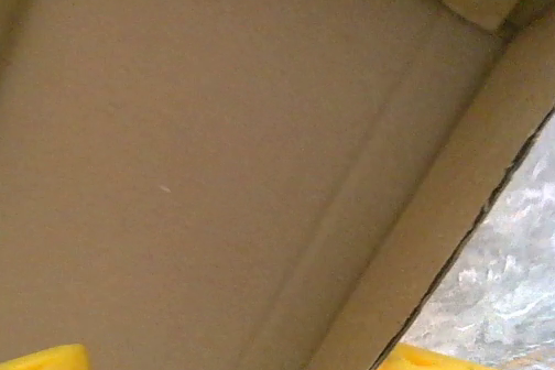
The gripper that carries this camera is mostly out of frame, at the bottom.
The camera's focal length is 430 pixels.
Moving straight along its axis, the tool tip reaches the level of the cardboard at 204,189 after 3 inches.
